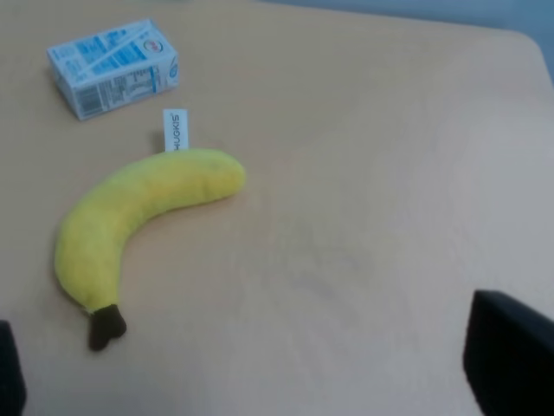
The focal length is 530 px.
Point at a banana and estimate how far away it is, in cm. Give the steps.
Location: (131, 217)
Opposite edges: (74, 300), (197, 149)
Size in the image = √((197 − 74)² + (300 − 149)²) = 195 px
True size ≈ 15.1 cm
Depth = focal length × true size ÷ size in the image = 530 × 15.1 ÷ 195 = 41.0 cm
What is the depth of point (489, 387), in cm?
10.9
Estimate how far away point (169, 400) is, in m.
0.353
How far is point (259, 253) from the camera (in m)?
0.421
